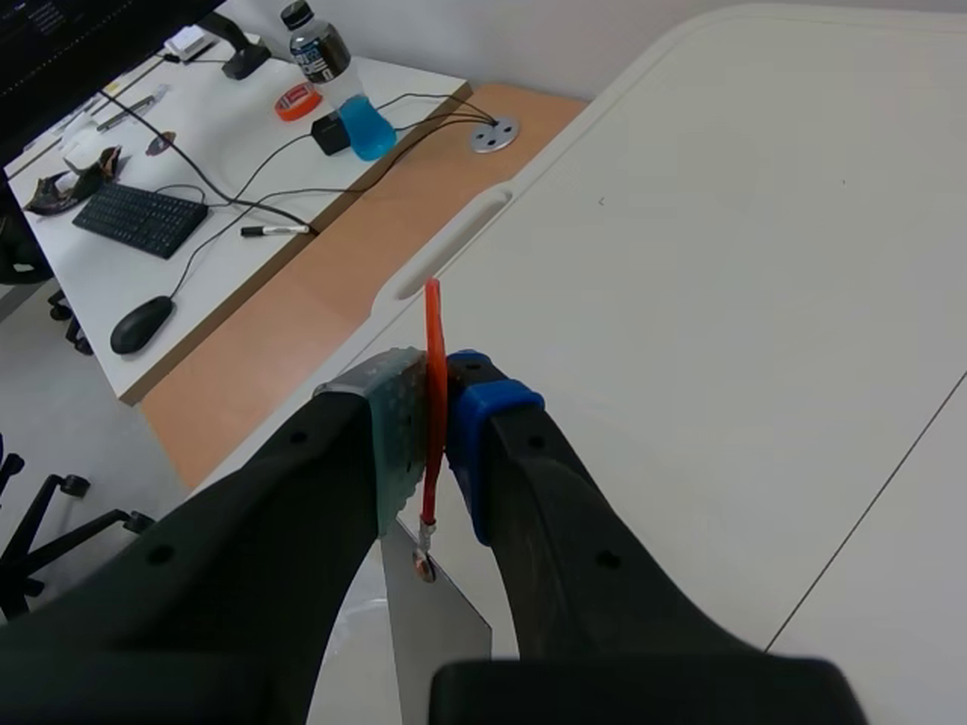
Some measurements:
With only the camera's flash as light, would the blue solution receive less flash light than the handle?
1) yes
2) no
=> 1) yes
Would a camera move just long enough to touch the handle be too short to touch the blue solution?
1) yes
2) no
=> 1) yes
